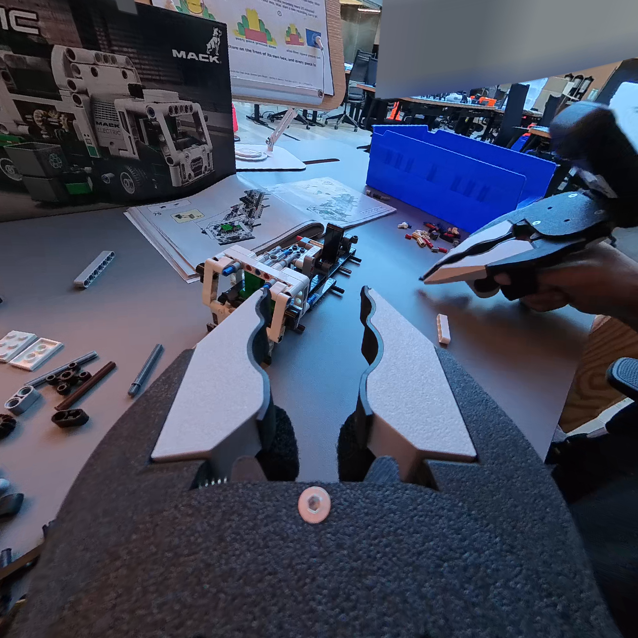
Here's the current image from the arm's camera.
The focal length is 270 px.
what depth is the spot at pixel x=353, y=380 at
about 214 millimetres
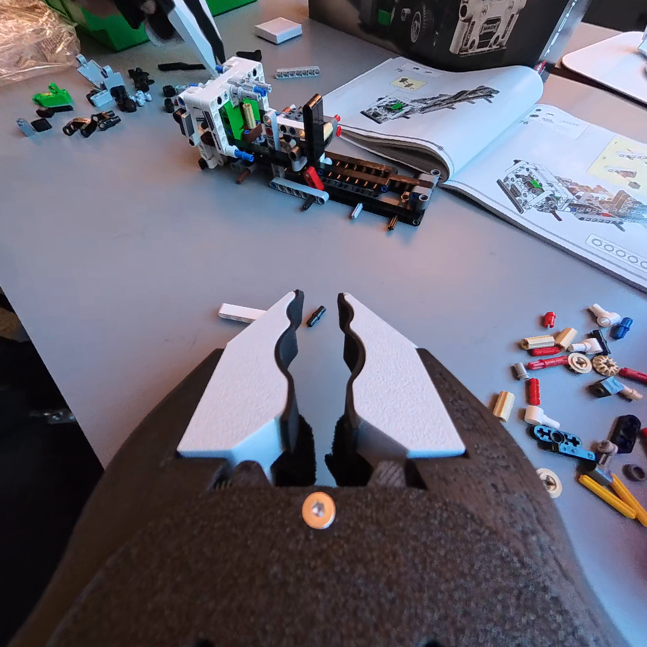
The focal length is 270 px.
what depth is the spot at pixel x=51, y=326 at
about 187 millimetres
